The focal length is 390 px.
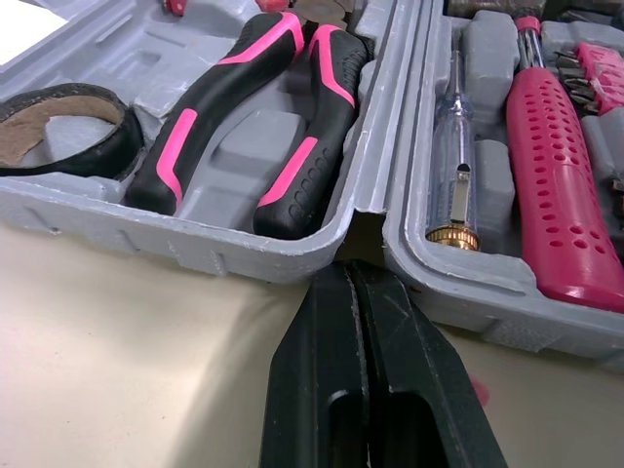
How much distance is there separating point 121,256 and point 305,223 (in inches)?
2.03

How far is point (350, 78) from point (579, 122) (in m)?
0.08

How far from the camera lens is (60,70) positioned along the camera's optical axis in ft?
0.44

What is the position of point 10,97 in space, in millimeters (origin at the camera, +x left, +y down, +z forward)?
(96, -44, 120)

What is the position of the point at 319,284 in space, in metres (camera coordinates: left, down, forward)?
(-0.001, 0.010, 0.082)

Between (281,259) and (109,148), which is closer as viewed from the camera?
(281,259)

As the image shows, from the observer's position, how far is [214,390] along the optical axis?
8.5 centimetres

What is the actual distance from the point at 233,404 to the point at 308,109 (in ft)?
0.33

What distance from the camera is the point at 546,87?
13.0 centimetres

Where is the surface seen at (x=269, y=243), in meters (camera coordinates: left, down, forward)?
(0.009, 0.002, 0.082)

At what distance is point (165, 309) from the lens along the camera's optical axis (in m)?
0.10

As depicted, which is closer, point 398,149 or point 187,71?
point 398,149

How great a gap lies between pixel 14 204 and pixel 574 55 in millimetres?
199

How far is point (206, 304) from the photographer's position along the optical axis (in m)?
0.10

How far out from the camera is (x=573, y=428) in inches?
3.25

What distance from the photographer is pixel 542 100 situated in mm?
125

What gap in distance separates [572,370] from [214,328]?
0.280 ft

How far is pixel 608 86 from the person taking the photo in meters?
0.13

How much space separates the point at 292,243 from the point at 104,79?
0.359ft

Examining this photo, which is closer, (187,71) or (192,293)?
(192,293)

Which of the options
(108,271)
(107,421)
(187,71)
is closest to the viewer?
(107,421)

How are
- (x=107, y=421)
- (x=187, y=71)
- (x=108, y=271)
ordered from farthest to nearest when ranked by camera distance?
(x=187, y=71) → (x=108, y=271) → (x=107, y=421)

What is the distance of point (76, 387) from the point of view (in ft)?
0.28
